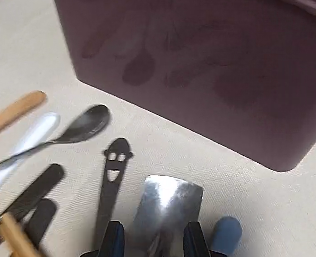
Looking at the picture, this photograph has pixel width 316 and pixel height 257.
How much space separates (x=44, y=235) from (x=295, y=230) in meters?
0.133

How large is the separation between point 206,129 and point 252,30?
0.242 ft

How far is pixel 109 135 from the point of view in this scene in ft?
0.558

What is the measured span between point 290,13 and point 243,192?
96mm

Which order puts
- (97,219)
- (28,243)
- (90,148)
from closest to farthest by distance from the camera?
(28,243), (97,219), (90,148)

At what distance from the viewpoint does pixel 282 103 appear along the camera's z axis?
123mm

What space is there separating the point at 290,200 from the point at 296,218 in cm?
1.1

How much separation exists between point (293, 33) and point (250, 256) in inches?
4.10

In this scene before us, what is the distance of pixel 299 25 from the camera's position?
92 millimetres

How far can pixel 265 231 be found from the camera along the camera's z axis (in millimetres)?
131

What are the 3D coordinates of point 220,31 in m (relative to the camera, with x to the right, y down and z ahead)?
(0.027, -0.043, 0.114)

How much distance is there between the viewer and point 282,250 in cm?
12.4

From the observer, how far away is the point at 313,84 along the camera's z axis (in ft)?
0.350

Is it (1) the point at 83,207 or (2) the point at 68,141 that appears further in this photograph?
(2) the point at 68,141

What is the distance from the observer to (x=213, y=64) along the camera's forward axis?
12.9cm

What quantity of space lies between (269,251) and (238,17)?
111 millimetres

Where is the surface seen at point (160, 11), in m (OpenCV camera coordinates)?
(0.002, -0.055, 0.123)

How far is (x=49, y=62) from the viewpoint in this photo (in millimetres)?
219

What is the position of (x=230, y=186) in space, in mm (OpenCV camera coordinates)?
(40, 31, 148)

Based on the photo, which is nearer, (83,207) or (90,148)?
(83,207)

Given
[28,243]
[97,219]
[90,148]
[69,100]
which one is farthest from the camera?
[69,100]

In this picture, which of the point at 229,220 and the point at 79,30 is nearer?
the point at 229,220

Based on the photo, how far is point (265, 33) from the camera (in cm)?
10.3
